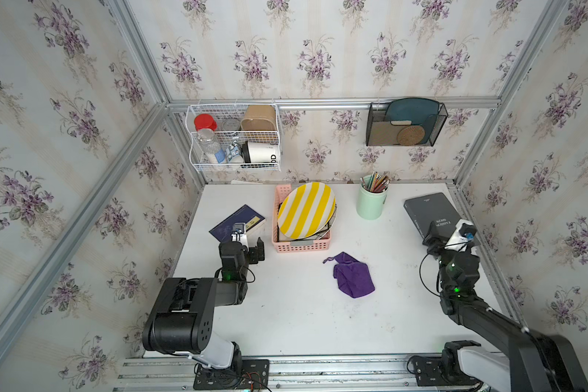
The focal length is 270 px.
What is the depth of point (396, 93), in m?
0.97
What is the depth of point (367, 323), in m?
0.84
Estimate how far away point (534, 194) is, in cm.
85.9
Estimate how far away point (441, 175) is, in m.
1.27
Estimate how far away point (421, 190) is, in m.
1.21
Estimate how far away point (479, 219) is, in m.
1.14
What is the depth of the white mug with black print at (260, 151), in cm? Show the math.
True size ≈ 12.7 cm
Endpoints: (241, 151), (279, 151)
Size in pixels = 279 − 241 = 38 px
Distance from the camera = focal length × true size / size in pixels = 270 × 12.7 / 38 = 90.2 cm
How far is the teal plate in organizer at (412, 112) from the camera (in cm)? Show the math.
True size ≈ 9.1 cm
Endpoints: (412, 98), (412, 125)
Size in pixels = 125 − 98 = 27 px
Distance from the camera = focal length × true size / size in pixels = 270 × 9.1 / 27 = 91.0 cm
